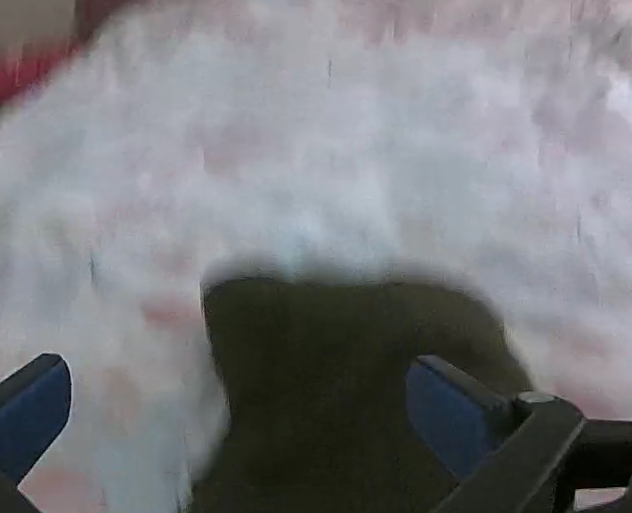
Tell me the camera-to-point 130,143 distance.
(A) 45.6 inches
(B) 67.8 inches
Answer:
(A) 45.6 inches
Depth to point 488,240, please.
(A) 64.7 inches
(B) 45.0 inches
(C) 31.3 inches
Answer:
(C) 31.3 inches
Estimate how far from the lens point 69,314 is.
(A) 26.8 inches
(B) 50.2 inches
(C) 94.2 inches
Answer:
(A) 26.8 inches
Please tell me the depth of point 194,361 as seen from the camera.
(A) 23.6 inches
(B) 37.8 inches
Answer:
(A) 23.6 inches
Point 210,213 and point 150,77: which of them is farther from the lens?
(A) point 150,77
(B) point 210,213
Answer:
(A) point 150,77
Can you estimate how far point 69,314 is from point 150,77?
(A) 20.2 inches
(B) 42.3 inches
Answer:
(B) 42.3 inches
